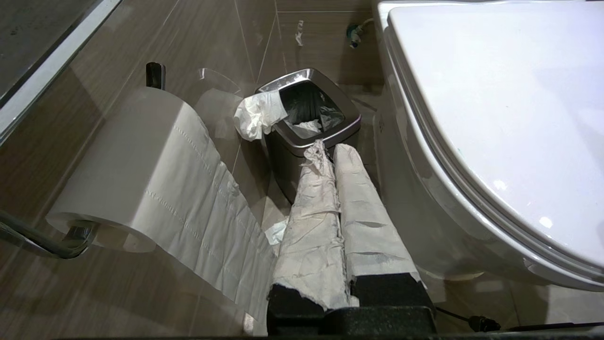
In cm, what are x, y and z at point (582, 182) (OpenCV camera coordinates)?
(31.9, 0.7, 33.9)

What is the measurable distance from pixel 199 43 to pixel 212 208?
0.276 m

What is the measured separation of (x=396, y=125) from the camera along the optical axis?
1.790 ft

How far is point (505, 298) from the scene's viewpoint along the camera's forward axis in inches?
25.43

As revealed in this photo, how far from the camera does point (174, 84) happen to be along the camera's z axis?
0.364m

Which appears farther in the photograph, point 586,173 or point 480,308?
point 480,308

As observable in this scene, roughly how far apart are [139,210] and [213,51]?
14.74 inches

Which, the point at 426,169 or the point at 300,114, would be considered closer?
the point at 426,169

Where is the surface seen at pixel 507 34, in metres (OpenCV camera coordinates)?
(0.334, -0.230, 0.486)

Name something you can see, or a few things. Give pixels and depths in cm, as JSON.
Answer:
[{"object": "wall-mounted paper roll", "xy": [137, 165], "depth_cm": 18.1}]

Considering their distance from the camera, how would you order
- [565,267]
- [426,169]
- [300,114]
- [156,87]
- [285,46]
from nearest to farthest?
1. [156,87]
2. [565,267]
3. [426,169]
4. [300,114]
5. [285,46]

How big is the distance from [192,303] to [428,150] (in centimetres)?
40.7

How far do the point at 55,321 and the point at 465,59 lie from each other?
573 millimetres

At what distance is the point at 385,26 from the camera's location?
1.892ft

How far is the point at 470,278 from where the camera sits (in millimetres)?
660

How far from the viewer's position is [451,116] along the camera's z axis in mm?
402

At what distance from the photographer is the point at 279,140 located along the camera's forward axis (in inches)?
24.54

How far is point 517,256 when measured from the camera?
1.147ft
